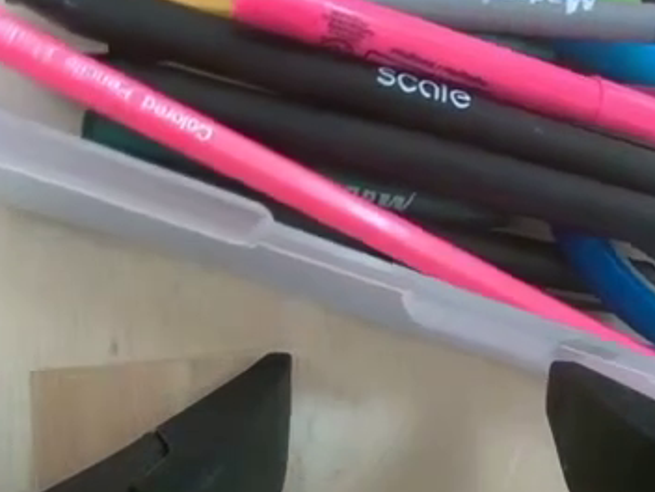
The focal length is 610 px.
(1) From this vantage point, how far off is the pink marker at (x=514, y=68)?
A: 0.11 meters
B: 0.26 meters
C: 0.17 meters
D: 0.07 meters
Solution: A
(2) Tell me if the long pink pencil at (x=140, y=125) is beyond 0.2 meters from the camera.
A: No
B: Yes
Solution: A
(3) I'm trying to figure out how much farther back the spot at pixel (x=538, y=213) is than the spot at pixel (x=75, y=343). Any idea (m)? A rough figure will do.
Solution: 0.02 meters.
